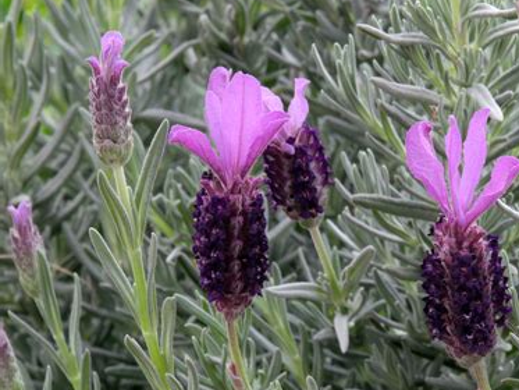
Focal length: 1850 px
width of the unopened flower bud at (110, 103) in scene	0.7 cm
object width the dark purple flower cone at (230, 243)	1.4 cm
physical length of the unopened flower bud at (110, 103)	2.4 cm
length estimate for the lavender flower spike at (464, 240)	4.4 cm
